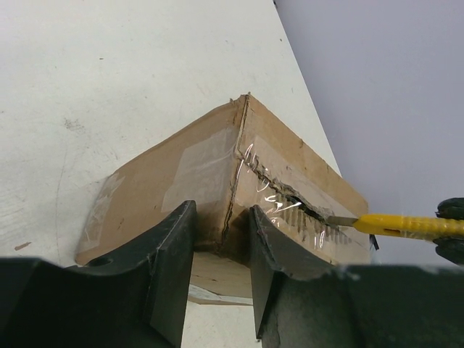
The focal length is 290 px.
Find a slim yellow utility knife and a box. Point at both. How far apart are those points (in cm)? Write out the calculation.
Slim yellow utility knife: pixel (428, 228), depth ≈ 16.1 cm
Box: pixel (237, 159), depth ≈ 15.3 cm
Offset in the image plane ≈ 11.6 cm
Depth offset = 16.1 - 15.3 = 0.8 cm
Distance = √(offset in the image plane² + depth offset²) = √(11.6² + 0.8²) = 11.6 cm
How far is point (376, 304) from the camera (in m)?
0.030
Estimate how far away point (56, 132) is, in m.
0.290
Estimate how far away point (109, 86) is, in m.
0.345
